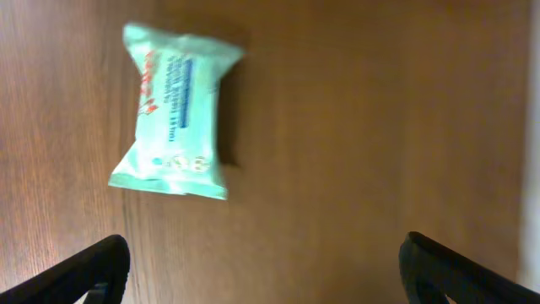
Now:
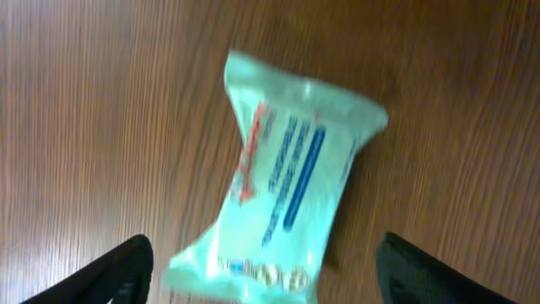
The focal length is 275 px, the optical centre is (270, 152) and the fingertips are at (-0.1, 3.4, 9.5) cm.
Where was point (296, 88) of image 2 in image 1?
[176, 40]
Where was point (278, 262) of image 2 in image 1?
[184, 150]
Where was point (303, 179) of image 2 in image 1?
[187, 92]
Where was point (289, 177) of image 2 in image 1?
[176, 91]
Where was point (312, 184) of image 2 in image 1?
[193, 94]
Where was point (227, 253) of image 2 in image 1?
[148, 153]
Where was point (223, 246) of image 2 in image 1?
[144, 148]
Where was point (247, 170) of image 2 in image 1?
[148, 92]
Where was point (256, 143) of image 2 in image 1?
[151, 75]
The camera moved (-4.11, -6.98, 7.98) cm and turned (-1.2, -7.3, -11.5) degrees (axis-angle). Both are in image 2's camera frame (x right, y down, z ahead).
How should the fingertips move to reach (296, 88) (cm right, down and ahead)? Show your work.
Same point in image 1: (176, 40)
Lens distortion: small
Without the rotation = (176, 40) rotated by (1.2, 7.3, 11.5) degrees = (237, 24)
Parallax in y = 24 - 88 = -64 px
Pixels from centre = 24 - 152 = -128 px
Depth = (focal length · move down - pixels from centre · move ahead) / parallax = (275 · (-6.98) - (-128) · 7.98) / (-64) = (-1919.5 - (-1021.44)) / (-64) = -898.06 / (-64) = 14.0 cm
Right of the camera = (x - centre x) · depth / focal length = (296 - 270) · 14.0 / 275 = 1.3 cm
Down from the camera = (y - centre y) · depth / focal length = (88 - 152) · 14.0 / 275 = -3.3 cm
Offset = (right, down, depth) - fingertips = (1.3, -3.3, 14.0) - (-0.1, 3.4, 9.5) = (1.4, -6.7, 4.5) cm
If I closed now, would that point be between the fingertips? no
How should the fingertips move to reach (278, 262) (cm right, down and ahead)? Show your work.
Same point in image 1: (184, 150)
Lens distortion: small
Without the rotation = (184, 150) rotated by (1.2, 7.3, 11.5) degrees = (224, 131)
Parallax in y = 131 - 262 = -131 px
Pixels from centre = 131 - 152 = -21 px
Depth = (focal length · move down - pixels from centre · move ahead) / parallax = (275 · (-6.98) - (-21) · 7.98) / (-131) = (-1919.5 - (-167.58)) / (-131) = -1751.92 / (-131) = 13.4 cm
Right of the camera = (x - centre x) · depth / focal length = (278 - 270) · 13.4 / 275 = 0.4 cm
Down from the camera = (y - centre y) · depth / focal length = (262 - 152) · 13.4 / 275 = 5.4 cm
Offset = (right, down, depth) - fingertips = (0.4, 5.4, 13.4) - (-0.1, 3.4, 9.5) = (0.5, 2.0, 3.9) cm
If I closed now, would that point be between the fingertips? no
